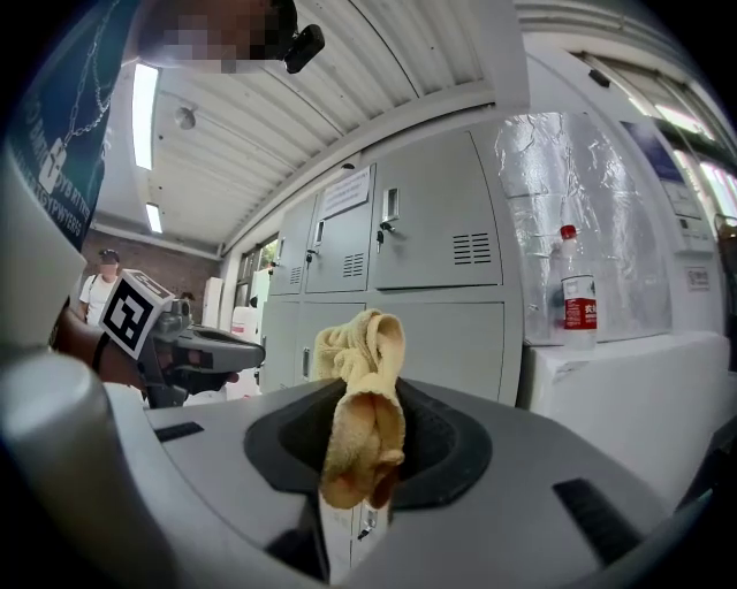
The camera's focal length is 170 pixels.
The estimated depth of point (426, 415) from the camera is 6.9cm.
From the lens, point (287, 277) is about 67.3cm away.
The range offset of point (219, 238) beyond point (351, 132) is 223.7cm.
